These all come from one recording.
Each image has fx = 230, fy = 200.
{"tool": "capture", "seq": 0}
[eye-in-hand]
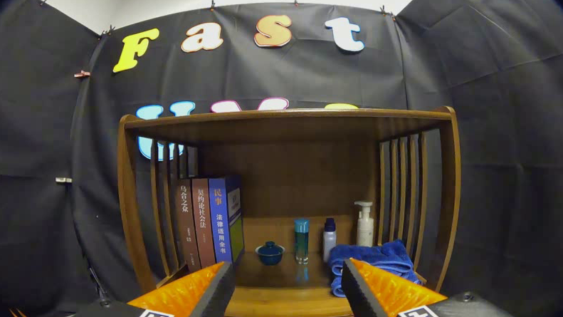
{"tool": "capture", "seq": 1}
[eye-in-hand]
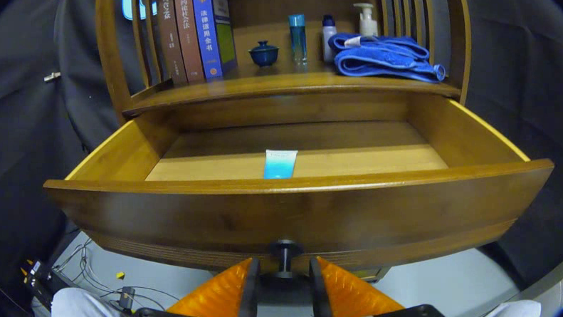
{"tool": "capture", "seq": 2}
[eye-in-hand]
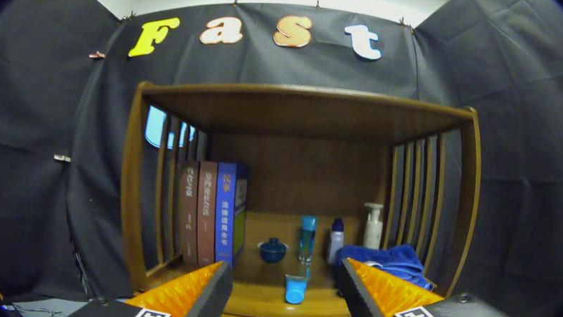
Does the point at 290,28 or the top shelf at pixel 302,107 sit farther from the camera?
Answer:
The point at 290,28.
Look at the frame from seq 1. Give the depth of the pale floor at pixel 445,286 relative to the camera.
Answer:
23.1 inches.
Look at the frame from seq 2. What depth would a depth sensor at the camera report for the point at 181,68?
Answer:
42.8 inches.
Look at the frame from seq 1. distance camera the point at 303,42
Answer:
18.8 inches.
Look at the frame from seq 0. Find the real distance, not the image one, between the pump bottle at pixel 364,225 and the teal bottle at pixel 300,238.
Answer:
6.9 inches.
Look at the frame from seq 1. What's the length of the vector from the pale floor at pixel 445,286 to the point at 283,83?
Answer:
37.6 inches.
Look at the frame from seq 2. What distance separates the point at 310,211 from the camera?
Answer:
25.0 inches.
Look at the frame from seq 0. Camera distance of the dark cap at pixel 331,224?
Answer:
22.3 inches.
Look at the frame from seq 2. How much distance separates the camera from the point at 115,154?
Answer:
37.7 inches.
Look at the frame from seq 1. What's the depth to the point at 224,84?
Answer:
14.2 inches.
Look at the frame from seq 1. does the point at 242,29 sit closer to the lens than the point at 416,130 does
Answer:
No.
